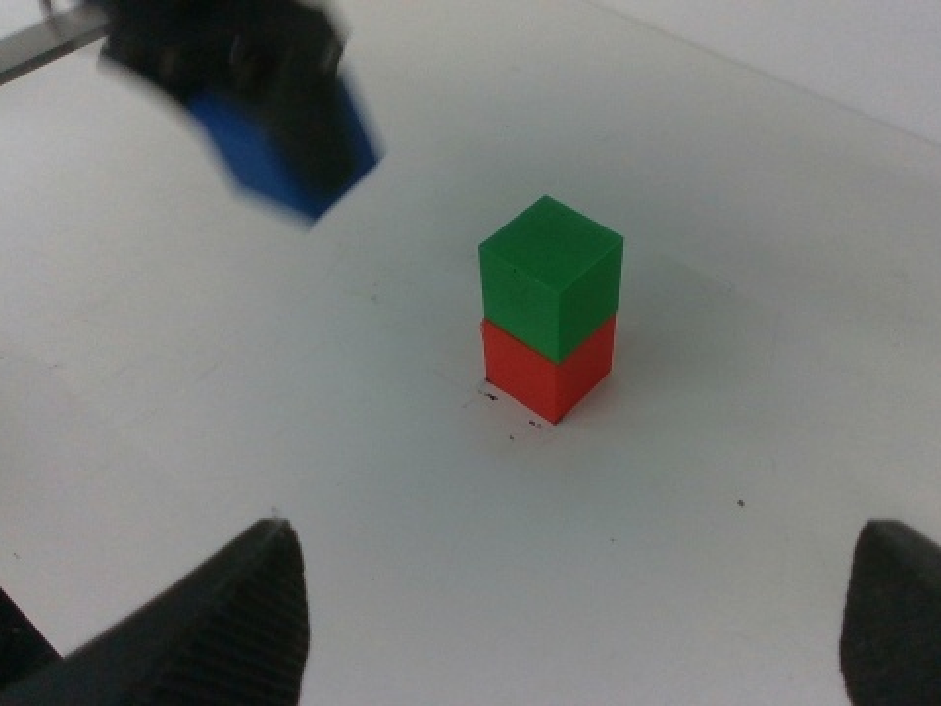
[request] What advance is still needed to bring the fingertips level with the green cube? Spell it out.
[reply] thirty centimetres
